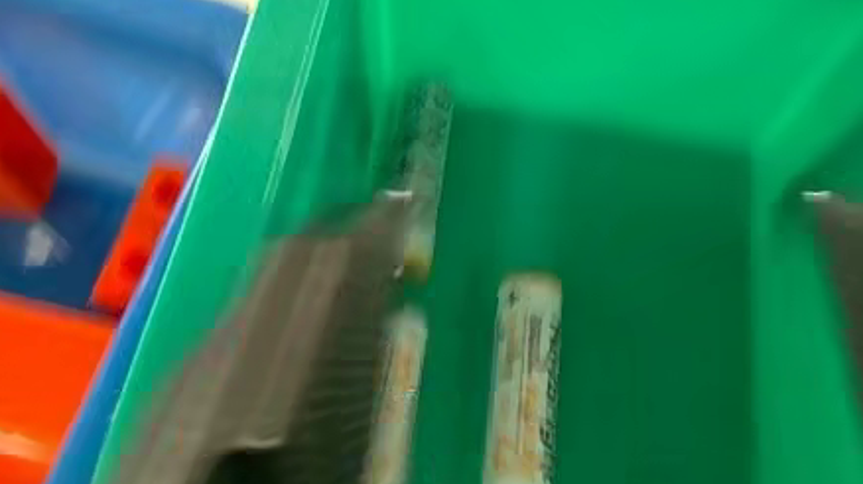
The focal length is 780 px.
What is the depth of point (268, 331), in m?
0.067
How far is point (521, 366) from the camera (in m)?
0.192
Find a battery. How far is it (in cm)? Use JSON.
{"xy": [519, 475], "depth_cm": 18.2}
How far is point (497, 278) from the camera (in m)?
0.202
